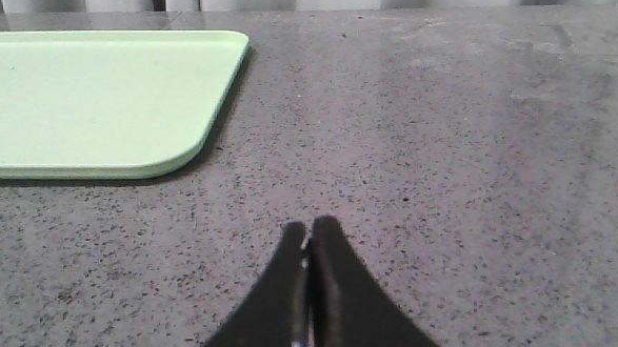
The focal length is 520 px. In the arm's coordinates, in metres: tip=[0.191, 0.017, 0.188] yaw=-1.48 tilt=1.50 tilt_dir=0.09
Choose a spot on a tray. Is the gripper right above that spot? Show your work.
Tray: pixel (74, 103)
Going straight down, the gripper lands: below the image
Offset right in the image ≈ -0.187 m
Offset up in the image ≈ 0.271 m
Image right, in the arm's axes = (cos(yaw), sin(yaw)) = (cos(-1.48), sin(-1.48)) = (0.091, -0.996)
Image up, in the arm's axes = (-sin(yaw), cos(yaw)) = (0.996, 0.091)
Move = offset right * image right + offset up * image up = -0.187 * (0.091, -0.996) + 0.271 * (0.996, 0.091) = (0.253, 0.211) m
Goal = tip + move = (0.191, 0.017) + (0.253, 0.211) = (0.444, 0.228) m
Distance to move = sqrt(0.253^2 + 0.211^2) = 0.329 m
Lined up (within 0.02 m)? 0.329 >= 0.02, so no
